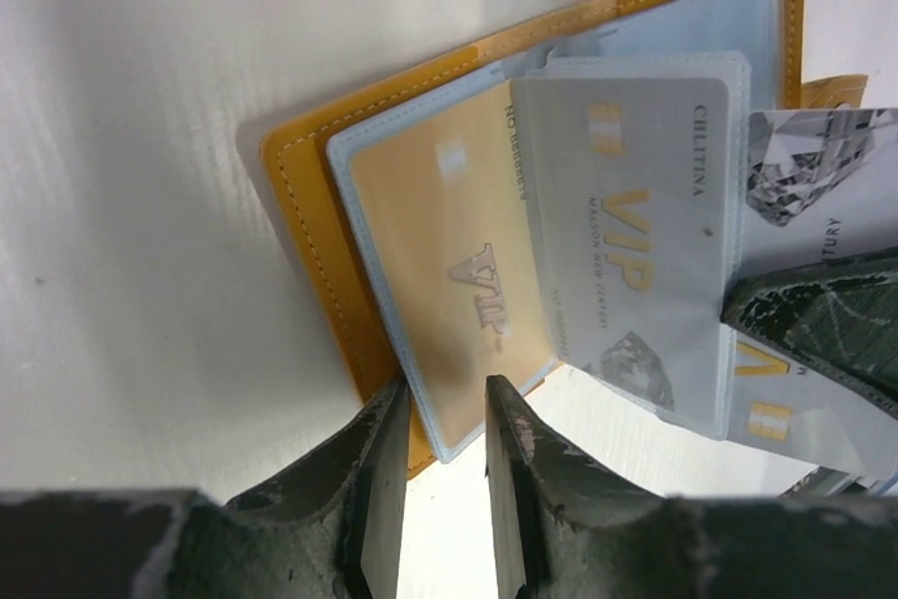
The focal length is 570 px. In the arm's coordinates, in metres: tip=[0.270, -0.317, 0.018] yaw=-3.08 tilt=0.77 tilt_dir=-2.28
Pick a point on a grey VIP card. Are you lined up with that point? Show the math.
Grey VIP card: pixel (630, 137)
Where the gripper would land, going straight down: (439, 381)
Gap right in the image ≈ 0.027 m
Gap up in the image ≈ 0.063 m
Image right, in the arm's axes = (cos(yaw), sin(yaw)) = (cos(-3.08), sin(-3.08)) = (-0.998, -0.062)
Image up, in the arm's axes = (-sin(yaw), cos(yaw)) = (0.062, -0.998)
Move = gap right × image right + gap up × image up = 0.027 × (-0.998, -0.062) + 0.063 × (0.062, -0.998) = (-0.023, -0.065) m
New position = tip + move = (0.270, -0.317) + (-0.023, -0.065) = (0.247, -0.382) m
Distance to move = √((-0.023)² + (-0.065)²) = 0.069 m
Lined up (within 0.02 m)? 0.069 ≥ 0.02, so no
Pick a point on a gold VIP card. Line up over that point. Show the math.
Gold VIP card: pixel (438, 175)
Where the gripper would land, going straight down: (439, 381)
Gap right in the image ≈ 0.000 m
Gap up in the image ≈ 0.054 m
Image right, in the arm's axes = (cos(yaw), sin(yaw)) = (cos(-3.08), sin(-3.08)) = (-0.998, -0.062)
Image up, in the arm's axes = (-sin(yaw), cos(yaw)) = (0.062, -0.998)
Move = gap right × image right + gap up × image up = 0.000 × (-0.998, -0.062) + 0.054 × (0.062, -0.998) = (0.003, -0.054) m
New position = tip + move = (0.270, -0.317) + (0.003, -0.054) = (0.273, -0.371) m
Distance to move = √(0.003² + (-0.054)²) = 0.054 m
Already lined up (within 0.02 m)? 0.054 ≥ 0.02, so no
